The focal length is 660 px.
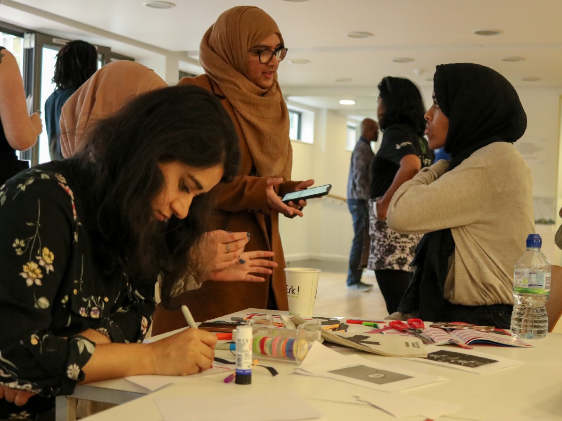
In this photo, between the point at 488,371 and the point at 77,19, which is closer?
the point at 488,371

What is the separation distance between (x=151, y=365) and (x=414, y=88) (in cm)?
265

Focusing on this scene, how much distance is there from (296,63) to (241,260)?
20.5 feet

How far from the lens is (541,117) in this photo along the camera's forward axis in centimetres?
827

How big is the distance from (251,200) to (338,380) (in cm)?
92

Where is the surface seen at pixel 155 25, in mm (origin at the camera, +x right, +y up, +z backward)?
(-1195, 1769, -6362)

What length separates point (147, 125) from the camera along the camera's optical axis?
1288mm

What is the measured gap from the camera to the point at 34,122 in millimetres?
2407

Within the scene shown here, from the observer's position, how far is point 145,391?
117 centimetres

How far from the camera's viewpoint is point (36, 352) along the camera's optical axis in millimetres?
1130

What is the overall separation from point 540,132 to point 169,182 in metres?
7.78

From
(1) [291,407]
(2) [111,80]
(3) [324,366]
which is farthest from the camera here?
(2) [111,80]

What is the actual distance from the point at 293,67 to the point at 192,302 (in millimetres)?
6195

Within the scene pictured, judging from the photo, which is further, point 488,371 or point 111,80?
point 111,80

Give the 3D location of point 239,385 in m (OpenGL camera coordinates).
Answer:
(-0.07, -0.32, -1.20)

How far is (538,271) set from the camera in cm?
180

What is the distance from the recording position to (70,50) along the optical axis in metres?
2.85

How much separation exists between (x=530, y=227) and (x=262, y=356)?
3.52ft

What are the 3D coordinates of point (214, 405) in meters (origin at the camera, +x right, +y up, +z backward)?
(-0.11, -0.31, -1.05)

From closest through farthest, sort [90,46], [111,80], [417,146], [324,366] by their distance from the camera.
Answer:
[324,366] → [111,80] → [90,46] → [417,146]

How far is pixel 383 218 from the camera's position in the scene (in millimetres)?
3474

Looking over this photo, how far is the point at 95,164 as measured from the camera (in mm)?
1325

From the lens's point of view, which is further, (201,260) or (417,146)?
(417,146)
